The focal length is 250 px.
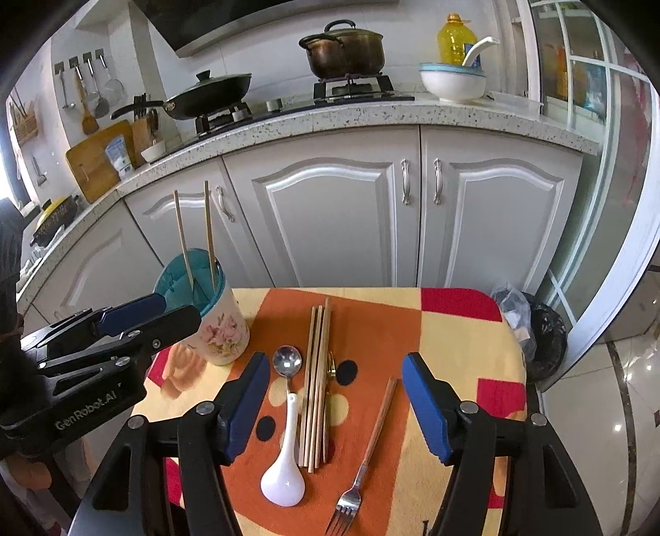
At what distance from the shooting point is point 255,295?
17.40 inches

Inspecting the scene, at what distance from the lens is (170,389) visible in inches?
13.02

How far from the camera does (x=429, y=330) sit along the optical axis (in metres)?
0.333

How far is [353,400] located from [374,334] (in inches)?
3.89

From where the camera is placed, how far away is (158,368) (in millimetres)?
363

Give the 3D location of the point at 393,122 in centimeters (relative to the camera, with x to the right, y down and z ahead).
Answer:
(11.1, -31.2, 38.0)

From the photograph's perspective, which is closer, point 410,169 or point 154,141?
point 410,169

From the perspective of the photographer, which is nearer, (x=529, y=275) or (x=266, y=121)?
(x=266, y=121)

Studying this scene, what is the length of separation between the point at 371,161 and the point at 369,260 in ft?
0.911

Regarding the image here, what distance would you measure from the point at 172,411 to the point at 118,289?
0.576 m

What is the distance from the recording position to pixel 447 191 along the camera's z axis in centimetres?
48.9

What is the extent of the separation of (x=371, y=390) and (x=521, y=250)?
588 millimetres

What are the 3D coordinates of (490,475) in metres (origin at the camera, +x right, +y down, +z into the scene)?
(0.042, 0.049, 0.045)

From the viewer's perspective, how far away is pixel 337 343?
34.8 cm

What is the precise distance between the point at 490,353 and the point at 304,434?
26.0 cm

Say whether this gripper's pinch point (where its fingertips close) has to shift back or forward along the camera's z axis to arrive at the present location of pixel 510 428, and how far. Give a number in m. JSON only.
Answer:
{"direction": "back", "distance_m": 0.065}

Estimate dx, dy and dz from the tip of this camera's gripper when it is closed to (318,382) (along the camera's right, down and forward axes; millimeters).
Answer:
(-19, 78, 179)

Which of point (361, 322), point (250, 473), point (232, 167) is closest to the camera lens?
point (250, 473)

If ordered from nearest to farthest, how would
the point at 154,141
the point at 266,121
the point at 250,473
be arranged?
the point at 250,473 < the point at 266,121 < the point at 154,141

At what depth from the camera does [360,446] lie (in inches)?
9.72

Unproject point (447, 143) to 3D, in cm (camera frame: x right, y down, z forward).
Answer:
(22.9, -29.9, 40.7)

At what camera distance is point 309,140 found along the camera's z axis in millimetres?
450

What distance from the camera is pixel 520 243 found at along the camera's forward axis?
0.536 meters

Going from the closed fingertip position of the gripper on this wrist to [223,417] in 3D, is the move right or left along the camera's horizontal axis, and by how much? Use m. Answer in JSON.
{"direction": "left", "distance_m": 0.038}

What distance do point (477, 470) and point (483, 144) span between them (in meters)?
0.556

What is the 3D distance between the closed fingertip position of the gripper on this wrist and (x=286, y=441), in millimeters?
198

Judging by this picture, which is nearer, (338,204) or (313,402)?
(313,402)
